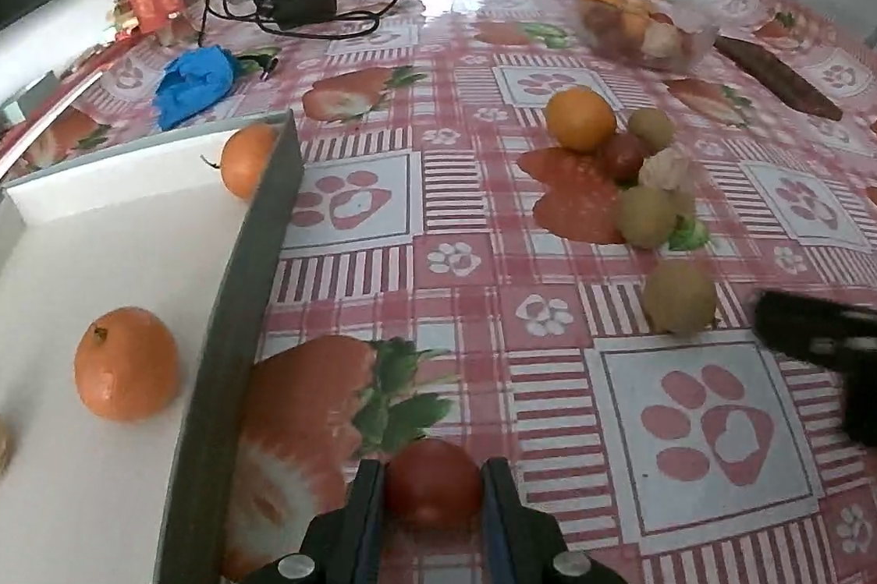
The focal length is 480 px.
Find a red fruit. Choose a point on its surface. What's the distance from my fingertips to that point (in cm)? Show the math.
Where the fingertips would meet: pixel (428, 478), depth ≈ 13.1 cm
Red fruit: pixel (431, 476), depth ≈ 11.0 cm
Ahead = object depth − fingertip depth = 11.0 − 13.1 = -2.1 cm
Right of the fingertips ≈ 0.1 cm
Down from the fingertips ≈ -0.6 cm
Total distance = √(ahead² + right² + down²) = √((-2.1)² + 0.1² + (-0.6)²) = 2.2 cm
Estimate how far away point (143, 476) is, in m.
0.13
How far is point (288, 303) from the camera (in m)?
0.17
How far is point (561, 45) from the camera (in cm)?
32.2
